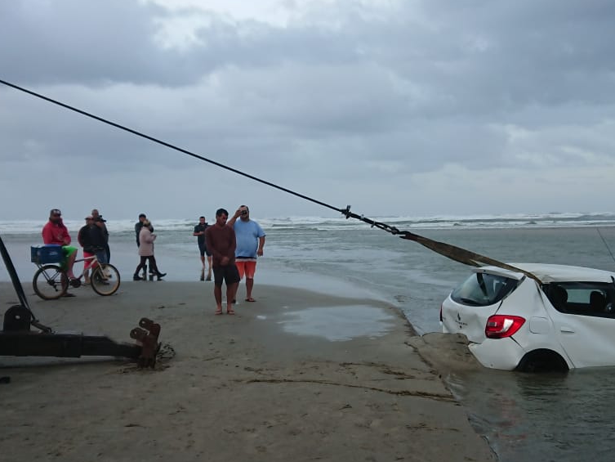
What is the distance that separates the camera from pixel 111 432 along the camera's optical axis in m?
5.26

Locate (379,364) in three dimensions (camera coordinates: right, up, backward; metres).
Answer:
(0.86, -1.59, -7.75)

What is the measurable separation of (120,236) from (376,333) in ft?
152

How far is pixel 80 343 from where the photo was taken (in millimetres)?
7374

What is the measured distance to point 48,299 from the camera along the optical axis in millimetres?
14528

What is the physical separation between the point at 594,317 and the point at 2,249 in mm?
6691

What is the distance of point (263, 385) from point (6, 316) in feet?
9.33

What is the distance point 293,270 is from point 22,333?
15.7m

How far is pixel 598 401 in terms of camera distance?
6.64 m

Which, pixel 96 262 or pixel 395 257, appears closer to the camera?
pixel 96 262

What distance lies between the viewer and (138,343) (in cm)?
778

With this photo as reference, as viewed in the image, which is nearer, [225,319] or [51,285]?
[225,319]

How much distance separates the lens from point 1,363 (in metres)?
8.09

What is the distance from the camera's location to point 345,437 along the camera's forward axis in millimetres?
5117

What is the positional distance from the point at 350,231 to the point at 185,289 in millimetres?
44298

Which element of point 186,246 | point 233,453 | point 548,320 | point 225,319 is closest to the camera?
point 233,453

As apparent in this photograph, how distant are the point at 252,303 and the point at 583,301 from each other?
280 inches

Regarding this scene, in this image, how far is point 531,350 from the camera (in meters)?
7.51

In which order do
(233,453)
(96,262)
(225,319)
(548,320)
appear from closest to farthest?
(233,453)
(548,320)
(225,319)
(96,262)

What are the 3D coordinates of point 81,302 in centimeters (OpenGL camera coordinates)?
(-477, -152, -1414)

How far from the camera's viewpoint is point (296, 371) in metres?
7.37

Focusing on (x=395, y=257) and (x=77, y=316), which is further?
(x=395, y=257)

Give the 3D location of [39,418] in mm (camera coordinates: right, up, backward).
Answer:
(-2273, -1597, -5673)
